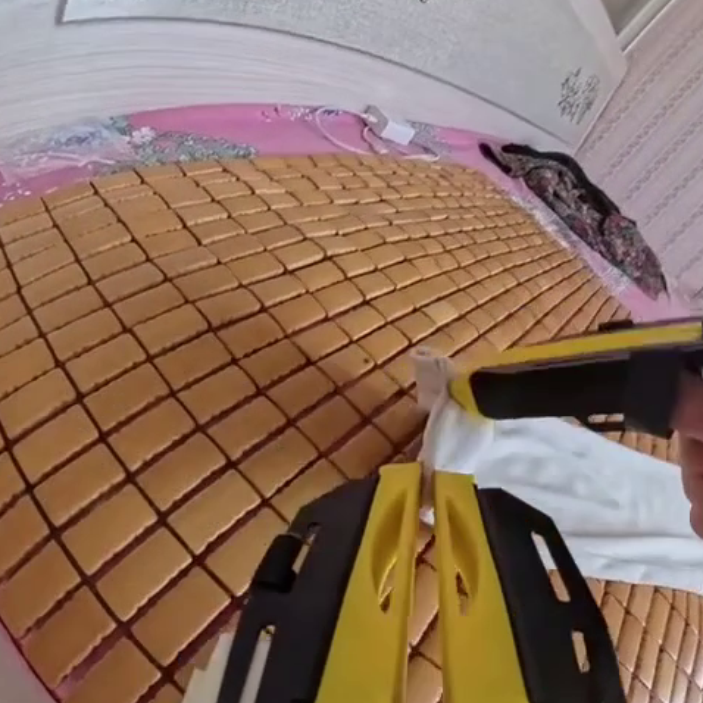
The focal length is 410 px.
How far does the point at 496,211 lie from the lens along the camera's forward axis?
788mm

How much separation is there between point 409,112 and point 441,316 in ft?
2.379

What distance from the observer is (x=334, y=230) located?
0.455 meters

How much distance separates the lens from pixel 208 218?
1.273 ft

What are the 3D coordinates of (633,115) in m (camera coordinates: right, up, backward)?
(1.340, 1.341, -1.705)

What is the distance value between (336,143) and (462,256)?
305 millimetres

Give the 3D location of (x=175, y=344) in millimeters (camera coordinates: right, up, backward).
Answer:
(-120, 9, -278)

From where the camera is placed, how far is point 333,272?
1.311ft

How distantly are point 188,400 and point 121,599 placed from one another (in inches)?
4.84

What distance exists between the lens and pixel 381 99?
828mm

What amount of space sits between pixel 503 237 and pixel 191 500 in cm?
66.5

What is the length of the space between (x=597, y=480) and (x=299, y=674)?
1.286 ft

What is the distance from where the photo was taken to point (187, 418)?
24.3cm

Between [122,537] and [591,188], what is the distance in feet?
4.957

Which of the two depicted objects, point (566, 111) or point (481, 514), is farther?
point (566, 111)

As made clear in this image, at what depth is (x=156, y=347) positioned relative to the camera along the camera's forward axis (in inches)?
10.55

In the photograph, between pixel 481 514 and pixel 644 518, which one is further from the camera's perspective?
pixel 644 518

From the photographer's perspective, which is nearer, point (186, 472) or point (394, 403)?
point (186, 472)

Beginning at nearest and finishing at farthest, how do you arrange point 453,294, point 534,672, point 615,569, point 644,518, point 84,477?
point 534,672 < point 84,477 < point 615,569 < point 644,518 < point 453,294

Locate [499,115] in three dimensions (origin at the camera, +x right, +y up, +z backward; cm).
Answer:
(41.6, 76.9, -117.9)

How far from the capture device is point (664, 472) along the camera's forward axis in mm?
417

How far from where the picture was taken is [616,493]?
34.5 centimetres

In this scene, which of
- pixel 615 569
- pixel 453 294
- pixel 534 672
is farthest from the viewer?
pixel 453 294
